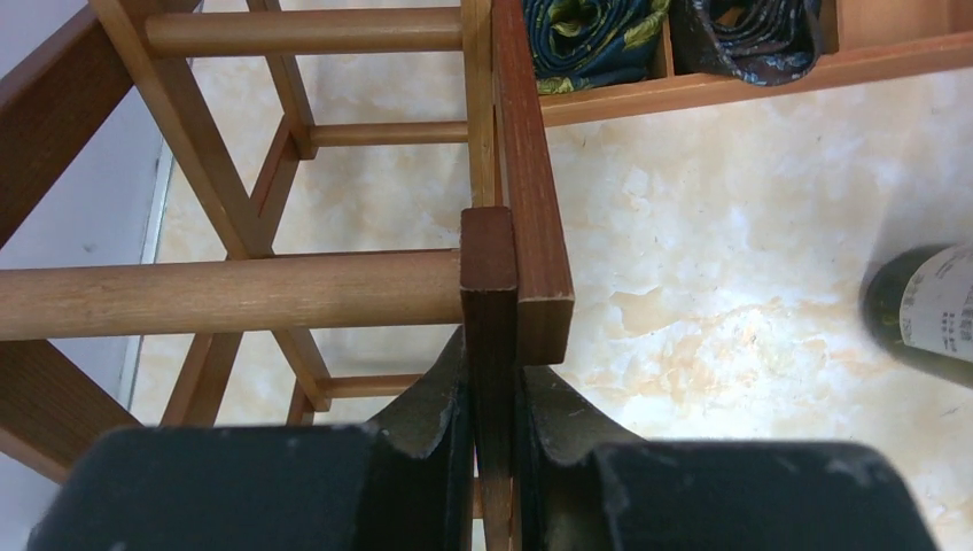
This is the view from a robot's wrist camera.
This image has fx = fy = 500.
Q1. To centre the dark green wine bottle located at <917, 304>, which direction would be counterproductive to pan, left or right?
A1. Left.

Q2. If the gripper slid straight sideways into the dark green wine bottle located at <917, 304>, which side of the dark green wine bottle located at <917, 304>, as the camera sees it, would take the hit, left or right?
A2. Left.

